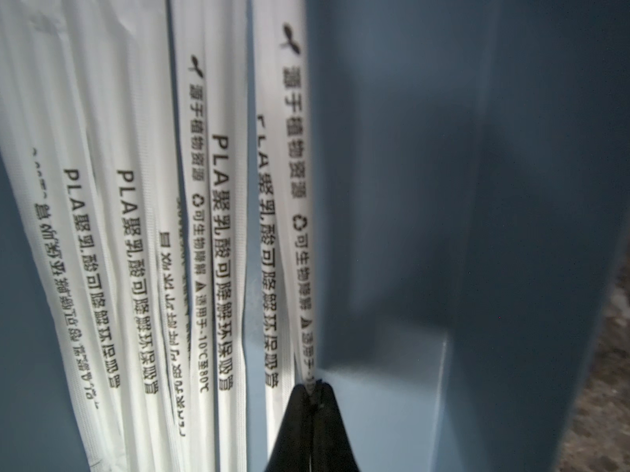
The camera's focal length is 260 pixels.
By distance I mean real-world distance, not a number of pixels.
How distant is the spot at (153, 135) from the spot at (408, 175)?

83 mm

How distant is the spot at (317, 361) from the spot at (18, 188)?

124 mm

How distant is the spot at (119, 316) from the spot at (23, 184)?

55 mm

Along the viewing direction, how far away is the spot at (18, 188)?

92 mm

